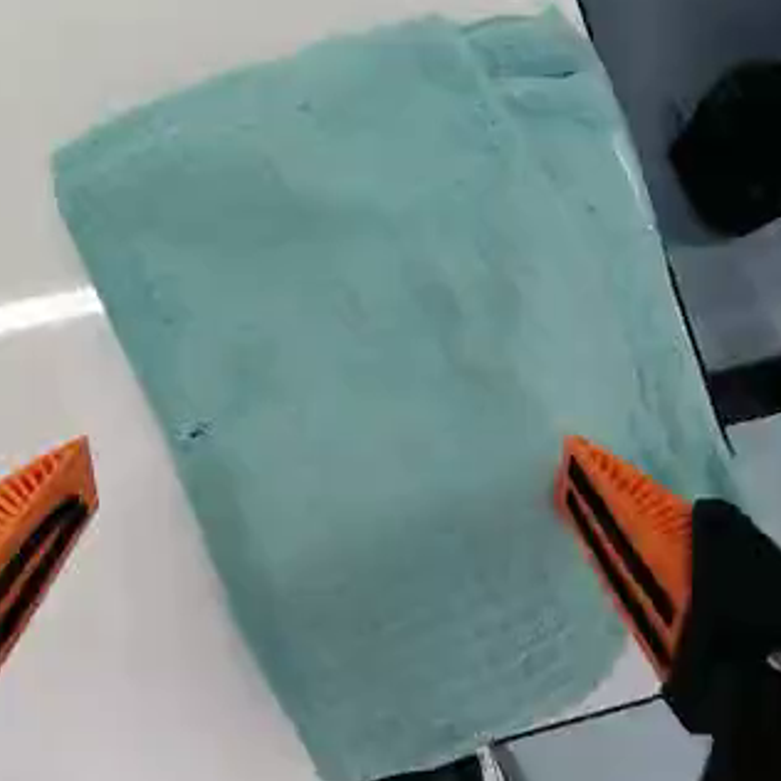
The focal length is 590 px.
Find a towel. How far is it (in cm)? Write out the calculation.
Position in the image: (376, 260)
Opposite edges: (295, 54), (567, 707)
Size in pixels = √((567 − 295)² + (707 − 54)²) = 707 px
Real size ≈ 25.1 cm
Depth = focal length × real size / size in pixels = 590 × 25.1 / 707 = 20.9 cm
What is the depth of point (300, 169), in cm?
21.2
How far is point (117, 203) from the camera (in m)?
0.216
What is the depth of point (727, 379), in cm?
98.9
